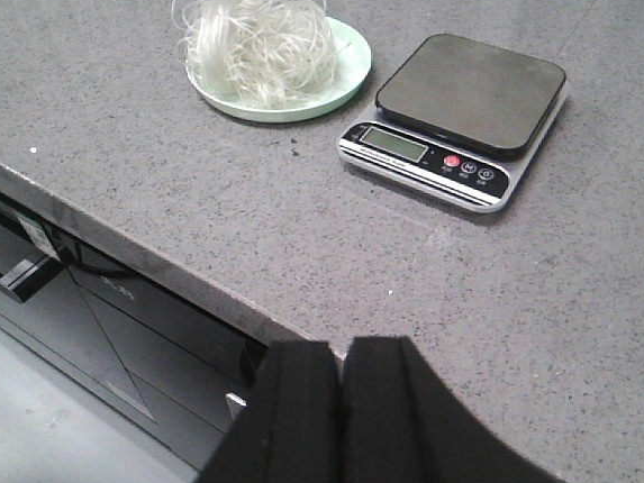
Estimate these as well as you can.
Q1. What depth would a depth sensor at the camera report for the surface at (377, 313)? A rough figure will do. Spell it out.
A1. Thirty-eight centimetres

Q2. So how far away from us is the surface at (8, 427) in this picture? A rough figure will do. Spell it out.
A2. One hundred twenty-two centimetres

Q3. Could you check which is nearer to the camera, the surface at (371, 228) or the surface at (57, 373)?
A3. The surface at (371, 228)

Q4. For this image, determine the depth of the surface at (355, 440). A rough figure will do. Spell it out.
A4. Eight centimetres

